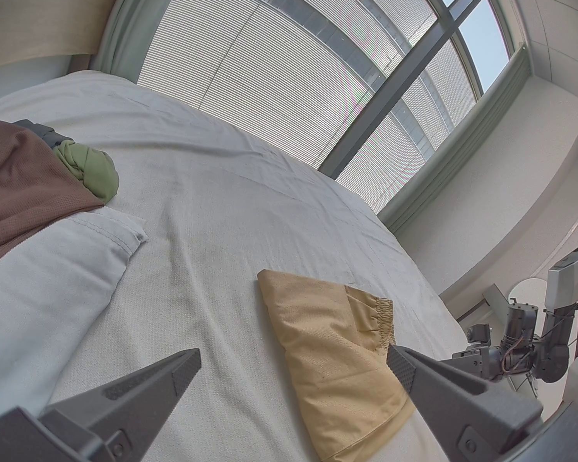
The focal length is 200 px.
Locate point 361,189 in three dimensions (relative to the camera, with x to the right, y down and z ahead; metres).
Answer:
(0.606, -0.359, 1.635)

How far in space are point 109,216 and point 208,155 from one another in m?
0.370

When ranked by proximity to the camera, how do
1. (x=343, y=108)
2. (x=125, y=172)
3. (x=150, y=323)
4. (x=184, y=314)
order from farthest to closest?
1. (x=343, y=108)
2. (x=125, y=172)
3. (x=184, y=314)
4. (x=150, y=323)

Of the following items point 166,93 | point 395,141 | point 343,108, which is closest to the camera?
point 166,93

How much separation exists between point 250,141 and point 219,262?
30.56 inches

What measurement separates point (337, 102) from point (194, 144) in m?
1.085

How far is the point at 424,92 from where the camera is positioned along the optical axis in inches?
46.12

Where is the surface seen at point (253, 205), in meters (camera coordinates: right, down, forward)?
(-0.080, -0.058, 0.444)

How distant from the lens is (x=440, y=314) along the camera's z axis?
687 mm

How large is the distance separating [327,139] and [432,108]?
3.079 feet

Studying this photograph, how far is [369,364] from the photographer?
0.200m

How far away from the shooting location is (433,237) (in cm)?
164.4

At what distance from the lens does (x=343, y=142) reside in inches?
54.35

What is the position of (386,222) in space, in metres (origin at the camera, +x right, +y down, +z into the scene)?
(0.933, -0.097, 1.811)

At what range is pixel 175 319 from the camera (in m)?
0.179

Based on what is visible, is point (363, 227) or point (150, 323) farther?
point (363, 227)

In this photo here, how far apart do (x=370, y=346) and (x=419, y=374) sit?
26.5cm

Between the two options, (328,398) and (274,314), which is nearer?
(328,398)

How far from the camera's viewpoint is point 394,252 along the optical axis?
0.916 meters

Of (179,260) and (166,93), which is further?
(166,93)

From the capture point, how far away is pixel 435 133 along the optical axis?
1.419 m

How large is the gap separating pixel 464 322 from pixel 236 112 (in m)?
2.688

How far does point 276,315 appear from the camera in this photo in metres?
0.230
